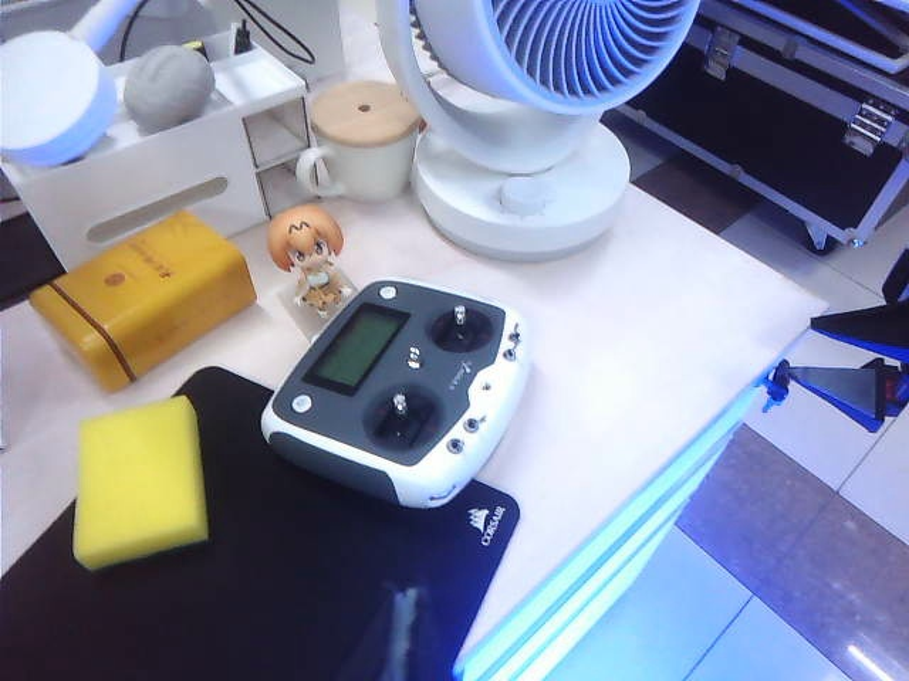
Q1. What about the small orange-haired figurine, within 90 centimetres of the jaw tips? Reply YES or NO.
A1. YES

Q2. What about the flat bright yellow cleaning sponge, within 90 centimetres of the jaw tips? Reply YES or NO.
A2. YES

